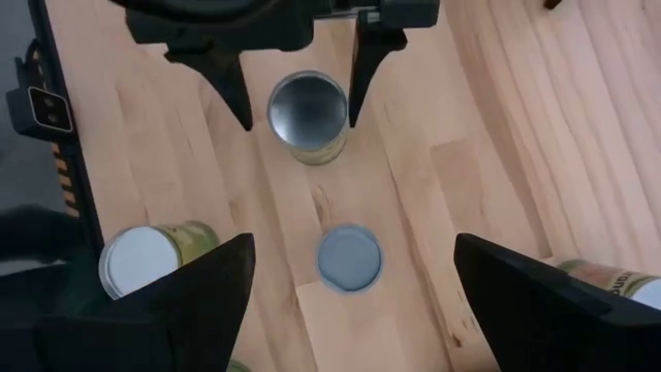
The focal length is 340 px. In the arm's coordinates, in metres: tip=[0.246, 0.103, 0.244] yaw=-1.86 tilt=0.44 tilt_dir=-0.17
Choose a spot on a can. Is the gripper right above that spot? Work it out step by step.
Can: at (308, 106)
Going straight down, the gripper lands at: (352, 226)
Offset right in the picture ~ -0.035 m
Offset up in the picture ~ 0.098 m
Picture right, in the arm's axes = (cos(yaw), sin(yaw)) = (cos(-1.86), sin(-1.86)) = (-0.285, -0.958)
Picture up, in the arm's axes = (-sin(yaw), cos(yaw)) = (0.958, -0.285)
Move = offset right * picture right + offset up * picture up = -0.035 * (-0.285, -0.958) + 0.098 * (0.958, -0.285) = (0.104, 0.006) m
New position = tip + move = (0.246, 0.103) + (0.104, 0.006) = (0.350, 0.109) m
Length of the move = sqrt(0.104**2 + 0.006**2) = 0.104 m
Lined up (within 0.02 m)? 0.104 >= 0.02, so no
